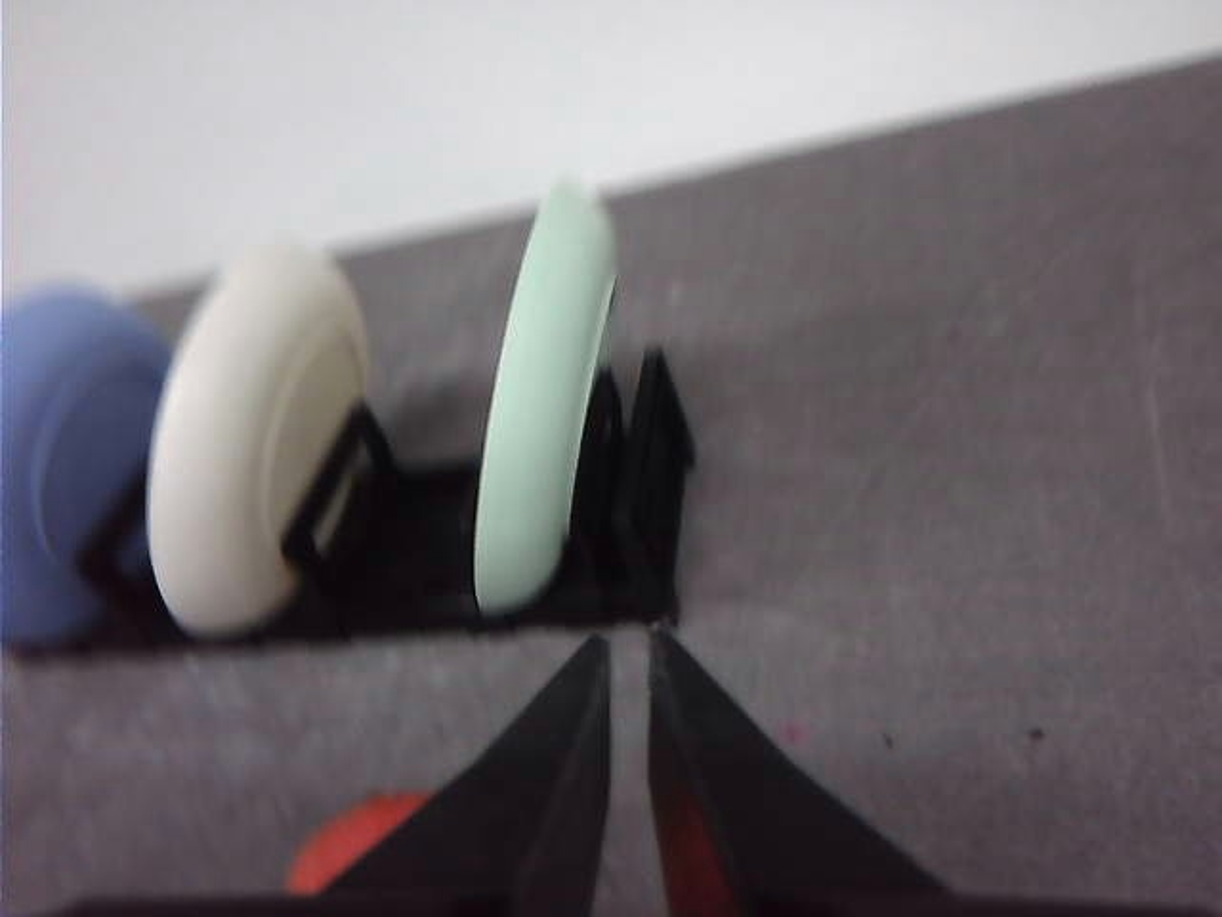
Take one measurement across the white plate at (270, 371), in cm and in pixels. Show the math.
True span ≈ 18.2 cm
Edges: (179, 624), (313, 254)
Apparent span = √((313 − 179)² + (624 − 254)²) = 394 px
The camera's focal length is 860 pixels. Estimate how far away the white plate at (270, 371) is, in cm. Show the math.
Distance from the camera = focal length × true span ÷ apparent span = 860 × 18.2 ÷ 394 = 39.7 cm
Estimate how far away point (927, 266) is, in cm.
54.9
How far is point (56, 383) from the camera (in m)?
0.415
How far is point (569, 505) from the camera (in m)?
0.353
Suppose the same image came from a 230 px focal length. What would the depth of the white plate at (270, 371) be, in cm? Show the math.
Distance from the camera = focal length × true span ÷ apparent span = 230 × 18.2 ÷ 394 = 10.6 cm
